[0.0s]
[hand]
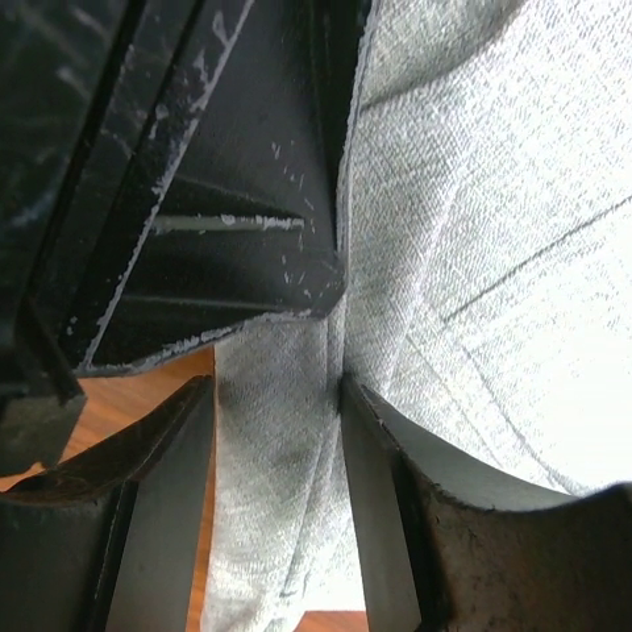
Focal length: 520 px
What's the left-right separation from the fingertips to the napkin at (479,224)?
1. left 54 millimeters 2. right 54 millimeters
2

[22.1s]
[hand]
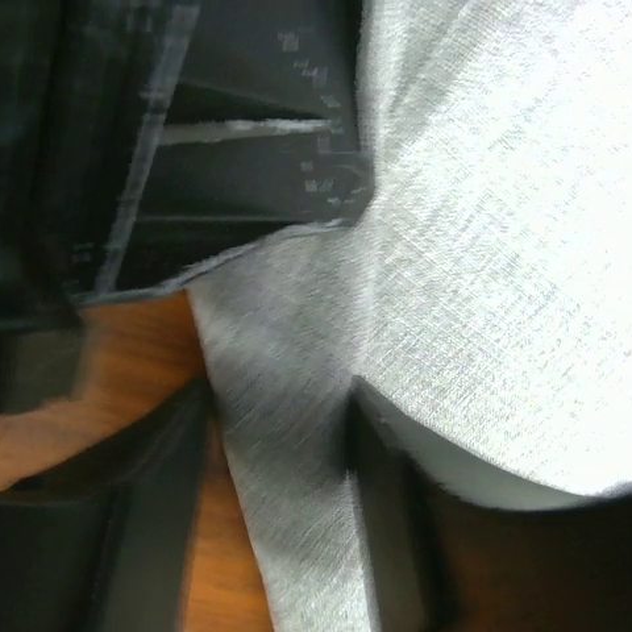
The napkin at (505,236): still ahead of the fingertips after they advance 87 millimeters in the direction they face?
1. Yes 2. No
2

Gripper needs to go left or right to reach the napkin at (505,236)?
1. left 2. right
2

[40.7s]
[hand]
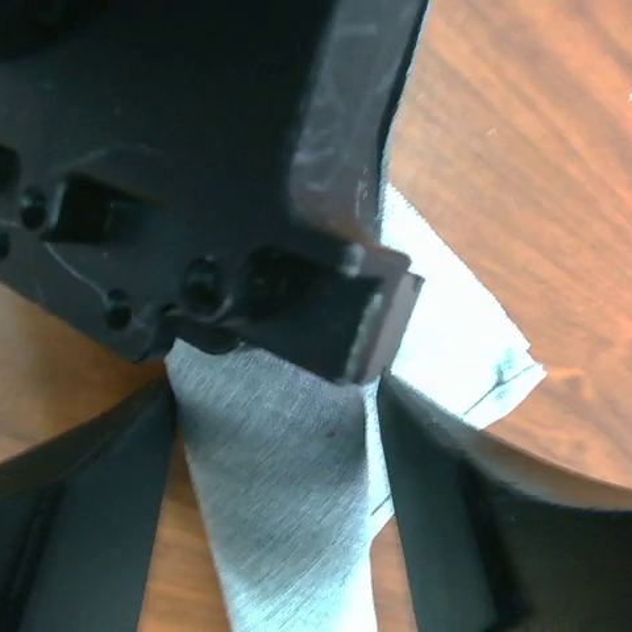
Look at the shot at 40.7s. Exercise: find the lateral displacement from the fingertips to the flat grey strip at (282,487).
right 2 millimeters

